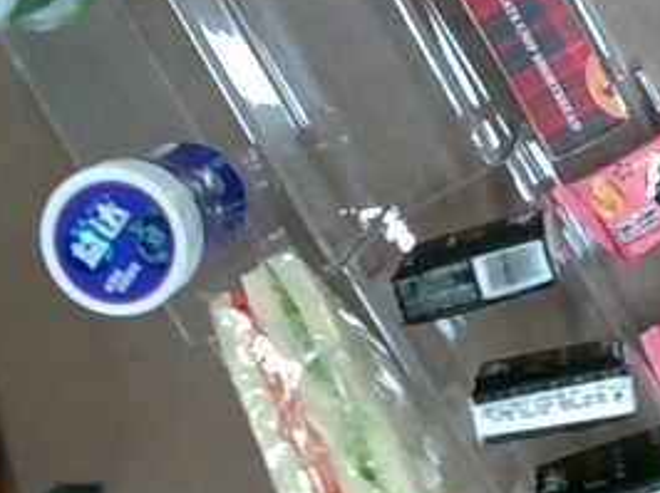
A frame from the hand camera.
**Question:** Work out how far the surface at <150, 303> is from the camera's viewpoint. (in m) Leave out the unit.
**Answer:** 0.354

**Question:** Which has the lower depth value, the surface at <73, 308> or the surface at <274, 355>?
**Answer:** surface at <274, 355>

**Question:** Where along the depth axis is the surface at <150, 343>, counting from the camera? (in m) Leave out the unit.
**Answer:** 0.611

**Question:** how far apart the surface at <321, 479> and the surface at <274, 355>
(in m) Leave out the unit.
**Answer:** 0.059

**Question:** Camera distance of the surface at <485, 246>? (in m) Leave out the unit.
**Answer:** 0.419

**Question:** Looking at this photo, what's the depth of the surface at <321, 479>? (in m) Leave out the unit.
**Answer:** 0.356

